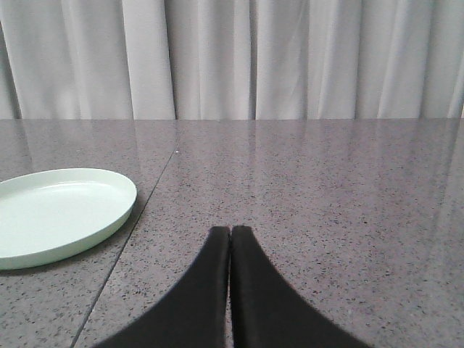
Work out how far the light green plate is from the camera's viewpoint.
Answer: ~37.7 centimeters
